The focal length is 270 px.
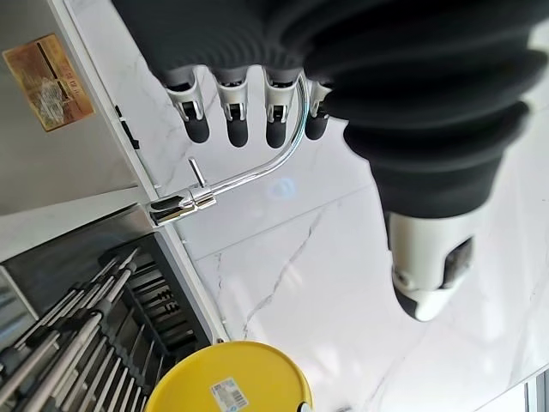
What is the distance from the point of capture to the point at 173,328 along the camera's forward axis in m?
0.39

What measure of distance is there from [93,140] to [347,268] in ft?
1.78

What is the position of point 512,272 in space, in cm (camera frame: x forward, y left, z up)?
(74.4, -64.0, -14.0)

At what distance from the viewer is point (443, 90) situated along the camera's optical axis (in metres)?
0.05

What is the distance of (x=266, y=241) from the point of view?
0.58 meters

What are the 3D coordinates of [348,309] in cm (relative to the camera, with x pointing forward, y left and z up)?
(64.8, -16.4, -21.2)

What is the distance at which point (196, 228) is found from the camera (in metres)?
0.54

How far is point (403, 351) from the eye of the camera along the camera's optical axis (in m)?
0.70

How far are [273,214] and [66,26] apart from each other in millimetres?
433

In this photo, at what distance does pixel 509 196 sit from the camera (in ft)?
2.31

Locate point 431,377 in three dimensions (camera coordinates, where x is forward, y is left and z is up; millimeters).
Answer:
(736, -413, -424)

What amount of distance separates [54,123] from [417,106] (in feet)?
1.57

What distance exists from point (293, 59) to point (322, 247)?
0.57m

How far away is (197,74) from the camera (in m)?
0.51

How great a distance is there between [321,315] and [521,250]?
1.944 feet

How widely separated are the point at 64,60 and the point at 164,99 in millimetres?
155

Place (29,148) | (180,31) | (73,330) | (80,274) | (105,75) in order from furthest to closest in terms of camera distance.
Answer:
(105,75)
(29,148)
(80,274)
(73,330)
(180,31)

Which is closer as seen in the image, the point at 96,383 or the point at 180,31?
the point at 180,31

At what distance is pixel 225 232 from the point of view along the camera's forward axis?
55.5cm

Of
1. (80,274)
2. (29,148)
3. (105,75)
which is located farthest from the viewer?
(105,75)

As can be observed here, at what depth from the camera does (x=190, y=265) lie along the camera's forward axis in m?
0.54

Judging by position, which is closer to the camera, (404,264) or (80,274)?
(404,264)

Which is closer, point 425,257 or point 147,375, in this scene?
point 425,257
